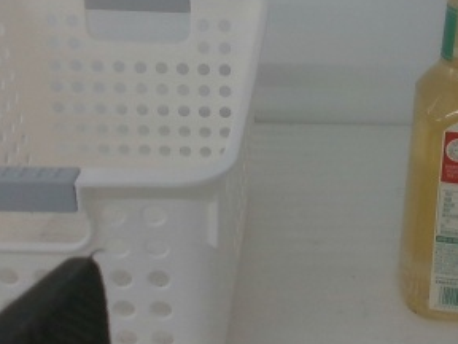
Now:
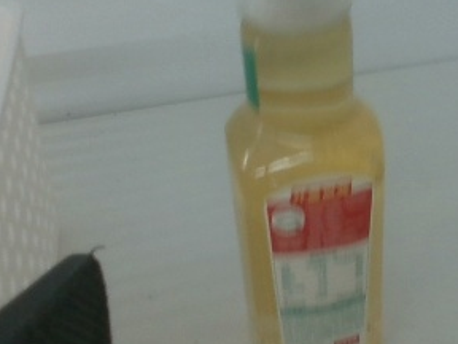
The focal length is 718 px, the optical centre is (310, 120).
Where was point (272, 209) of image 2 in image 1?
[449, 136]
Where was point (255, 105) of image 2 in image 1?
[448, 58]
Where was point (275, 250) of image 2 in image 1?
[443, 178]
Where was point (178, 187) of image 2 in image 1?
[344, 176]
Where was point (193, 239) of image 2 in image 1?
[353, 212]
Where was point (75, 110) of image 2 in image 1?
[264, 111]
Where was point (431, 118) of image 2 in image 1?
out of view
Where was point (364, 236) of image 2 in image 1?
out of view
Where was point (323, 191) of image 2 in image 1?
out of view
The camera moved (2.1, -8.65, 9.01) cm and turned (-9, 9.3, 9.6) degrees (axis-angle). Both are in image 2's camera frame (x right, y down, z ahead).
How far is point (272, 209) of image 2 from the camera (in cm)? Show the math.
Same point in image 1: (449, 136)
Lens distortion: small
Corrected for the turn = (449, 136) rotated by (9, -9.3, -9.6) degrees = (323, 10)
Disparity in y = 10 - 209 = -199 px
Pixels from centre = 10 - 120 = -110 px
Depth = (focal length * move down - pixels from centre * move ahead) / disparity = (718 * (-8.65) - (-110) * 9.01) / (-199) = (-6210.7 - (-991.1)) / (-199) = -5219.6 / (-199) = 26.2 cm
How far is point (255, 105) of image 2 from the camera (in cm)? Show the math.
Same point in image 1: (448, 58)
Lens distortion: small
Corrected for the turn = (448, 58) rotated by (9, -9.3, -9.6) degrees = (310, -69)
Disparity in y = -69 - 105 = -174 px
Pixels from centre = -69 - 120 = -189 px
Depth = (focal length * move down - pixels from centre * move ahead) / disparity = (718 * (-8.65) - (-189) * 9.01) / (-174) = (-6210.7 - (-1702.89)) / (-174) = -4507.81 / (-174) = 25.9 cm
